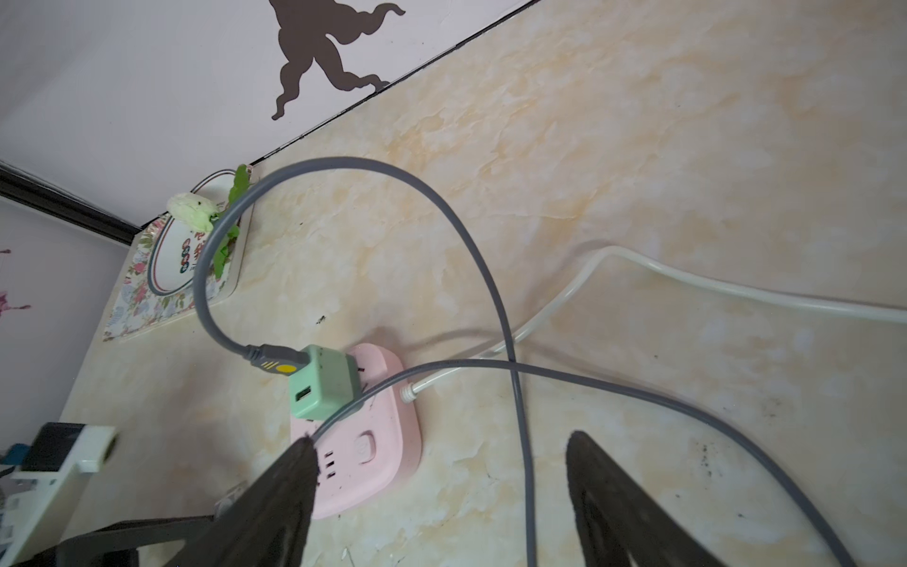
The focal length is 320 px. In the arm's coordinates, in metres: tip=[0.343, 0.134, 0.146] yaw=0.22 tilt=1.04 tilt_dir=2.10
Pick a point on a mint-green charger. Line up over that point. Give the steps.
Mint-green charger: at (321, 382)
Going straight down, the gripper lands at: (542, 456)
Gap right in the image ≈ -0.117 m
Gap up in the image ≈ 0.039 m
Image right, in the arm's axes = (cos(yaw), sin(yaw)) = (cos(0.22), sin(0.22)) = (0.976, 0.218)
Image up, in the arm's axes = (-sin(yaw), cos(yaw)) = (-0.218, 0.976)
Move = gap right × image right + gap up × image up = -0.117 × (0.976, 0.218) + 0.039 × (-0.218, 0.976) = (-0.123, 0.013) m
New position = tip + move = (0.343, 0.134) + (-0.123, 0.013) = (0.220, 0.147) m
Distance to move = √((-0.123)² + 0.013²) = 0.124 m
Lined up already (within 0.02 m)? 0.124 ≥ 0.02, so no
